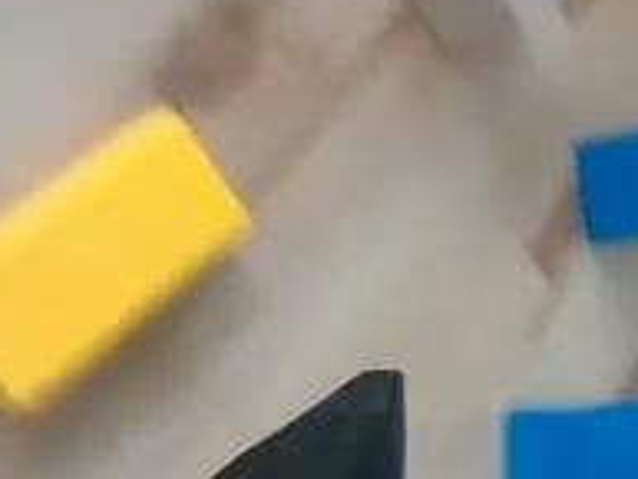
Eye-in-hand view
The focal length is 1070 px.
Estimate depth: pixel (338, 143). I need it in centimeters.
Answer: Approx. 26.8 centimeters
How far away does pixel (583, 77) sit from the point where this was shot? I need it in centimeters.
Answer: Approx. 31.7 centimeters
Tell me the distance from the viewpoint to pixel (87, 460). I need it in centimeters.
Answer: Approx. 22.9 centimeters
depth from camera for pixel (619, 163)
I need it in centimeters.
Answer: Approx. 29.9 centimeters
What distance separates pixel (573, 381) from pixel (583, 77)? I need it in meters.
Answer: Approx. 0.092 meters
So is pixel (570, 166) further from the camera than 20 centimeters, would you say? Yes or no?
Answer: Yes
